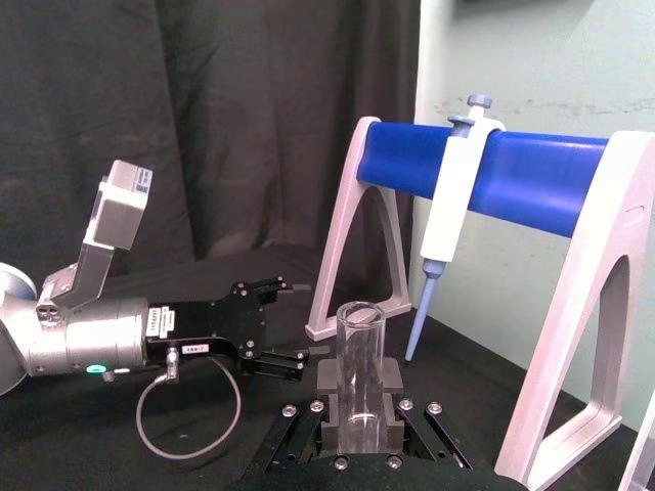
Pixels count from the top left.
Seen from the camera, the spot at (549, 312) lies at a depth of 288 millimeters.
Seen from the camera, the spot at (503, 211) lies at a depth of 320 millimeters.
Seen from the camera, the spot at (37, 419) lies at a depth of 393 millimeters.
Seen from the camera, the spot at (368, 342) lies at a depth of 137 millimeters.
